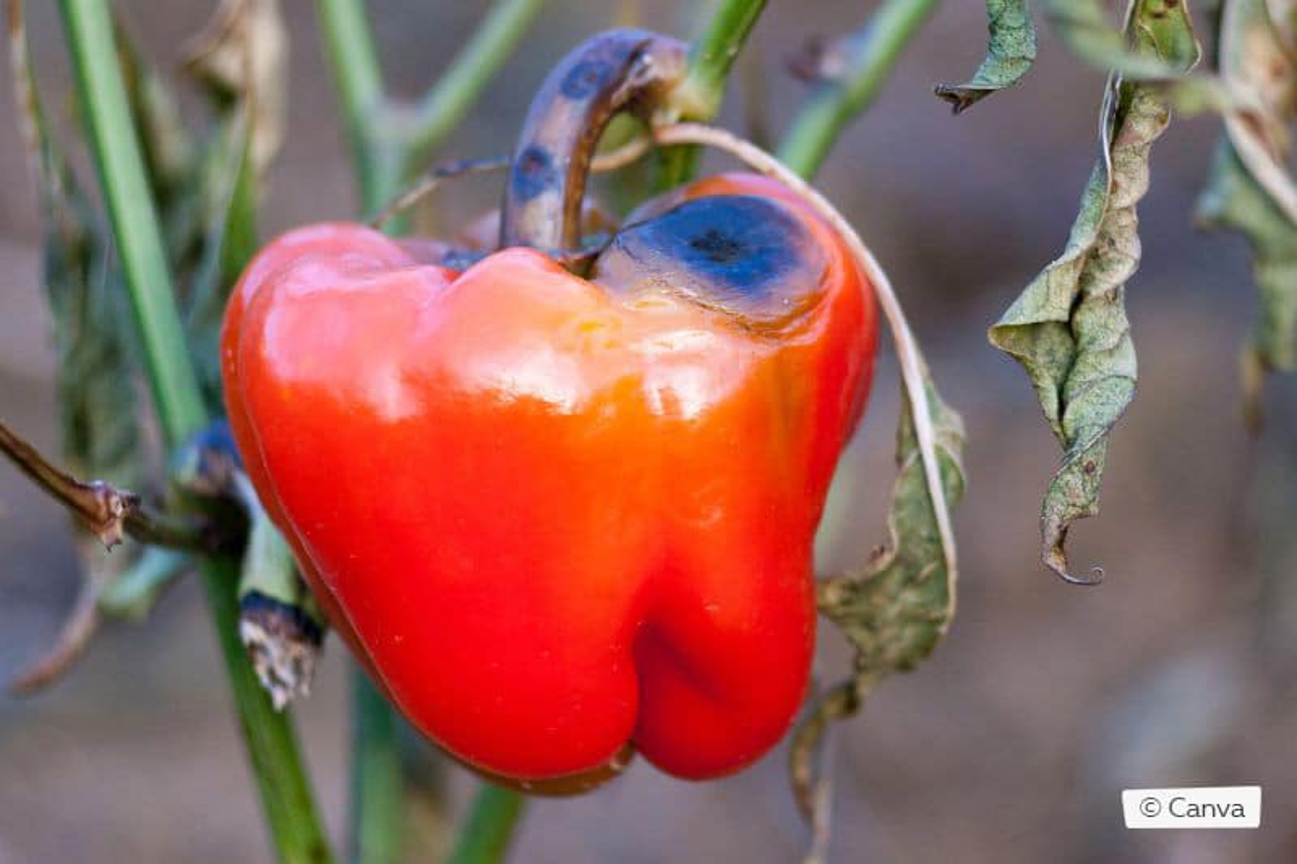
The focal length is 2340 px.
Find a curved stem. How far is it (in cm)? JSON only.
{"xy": [881, 292], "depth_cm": 30.6}
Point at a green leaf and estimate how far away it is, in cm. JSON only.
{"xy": [889, 587], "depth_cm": 32.2}
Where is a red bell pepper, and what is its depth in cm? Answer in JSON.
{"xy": [566, 461], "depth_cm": 28.5}
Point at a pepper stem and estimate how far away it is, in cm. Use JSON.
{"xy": [579, 130], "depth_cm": 30.8}
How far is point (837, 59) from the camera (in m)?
0.374
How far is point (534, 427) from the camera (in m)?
0.282
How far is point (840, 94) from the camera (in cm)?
37.0
